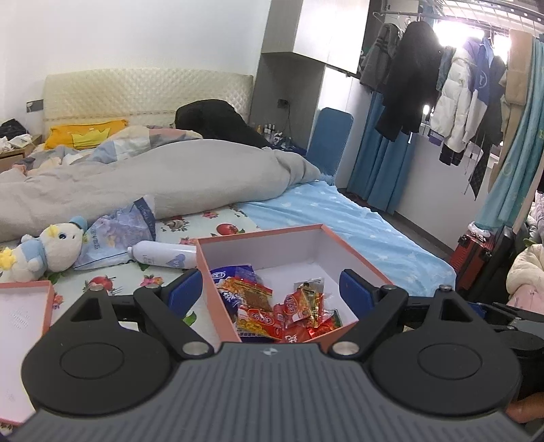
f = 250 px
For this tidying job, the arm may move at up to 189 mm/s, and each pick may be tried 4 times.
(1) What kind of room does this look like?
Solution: It looks like a bedroom with a large bed.
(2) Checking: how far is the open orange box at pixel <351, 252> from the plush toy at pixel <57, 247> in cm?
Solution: Roughly 69.9 cm
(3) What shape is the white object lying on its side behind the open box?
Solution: Roughly a cylinder
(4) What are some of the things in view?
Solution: Plush toy, packets, open box, bedding, hanging clothes
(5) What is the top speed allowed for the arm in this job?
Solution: The arm may move at up to 189 mm/s.
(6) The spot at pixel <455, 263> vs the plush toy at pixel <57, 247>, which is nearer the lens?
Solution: The plush toy at pixel <57, 247>
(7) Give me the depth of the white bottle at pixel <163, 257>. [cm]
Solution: Roughly 56.3 cm
